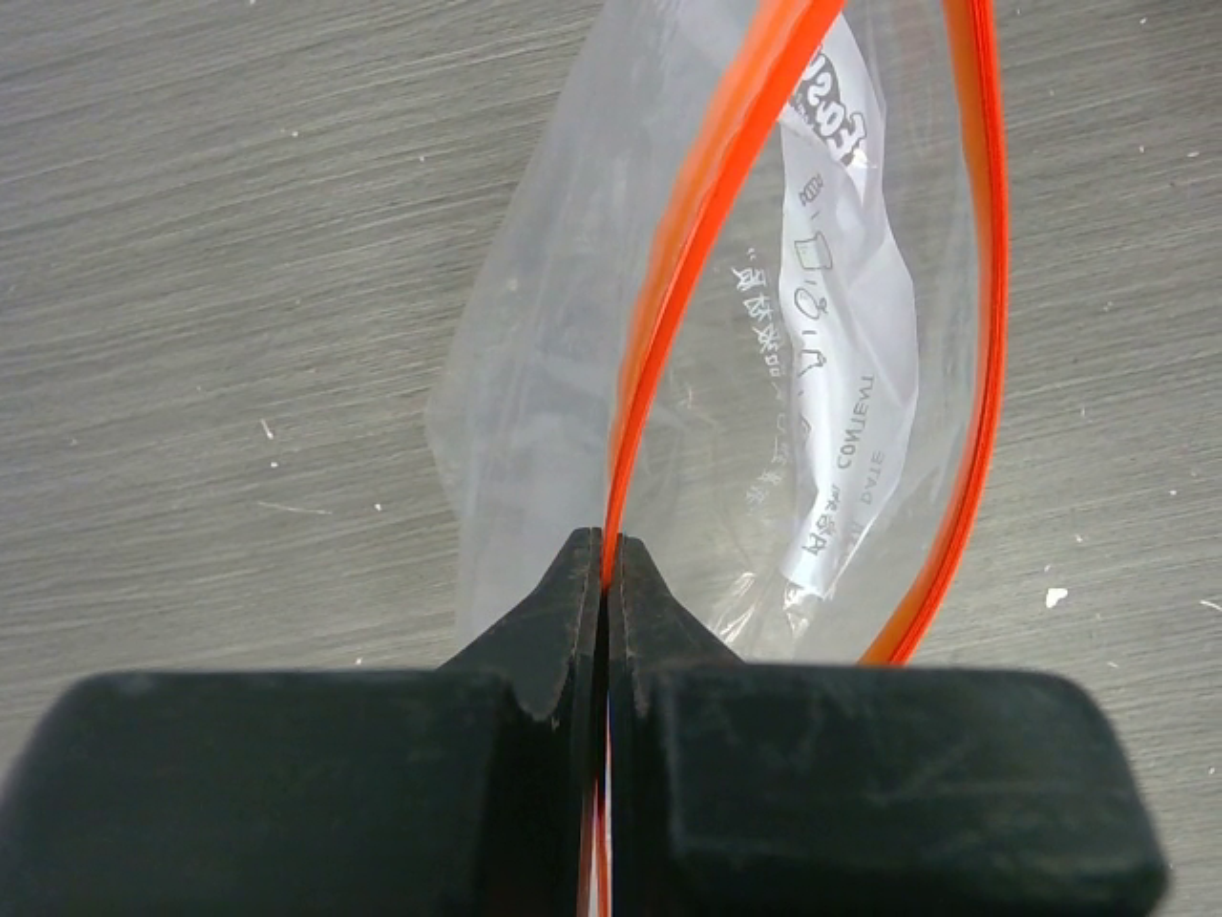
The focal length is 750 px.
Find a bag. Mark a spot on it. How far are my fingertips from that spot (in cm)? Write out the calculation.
Where the fingertips would meet: at (600, 547), depth ≈ 14.9 cm
Bag: at (728, 352), depth ≈ 33.6 cm
Ahead = object depth − fingertip depth = 33.6 − 14.9 = 18.7 cm
Right of the fingertips ≈ 5.5 cm
Down from the fingertips ≈ -6.6 cm
Total distance = √(ahead² + right² + down²) = √(18.7² + 5.5² + (-6.6)²) = 20.6 cm
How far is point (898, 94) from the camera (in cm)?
33.4
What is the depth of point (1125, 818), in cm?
3.1
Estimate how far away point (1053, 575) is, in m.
0.326
